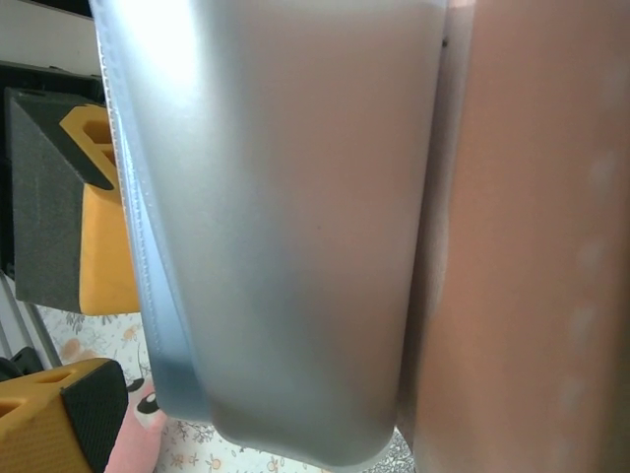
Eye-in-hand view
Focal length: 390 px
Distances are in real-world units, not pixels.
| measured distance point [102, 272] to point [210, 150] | 0.06 m |
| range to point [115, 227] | 0.09 m |
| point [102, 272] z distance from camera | 0.10 m |
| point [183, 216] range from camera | 0.06 m |
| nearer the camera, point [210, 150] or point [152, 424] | point [210, 150] |
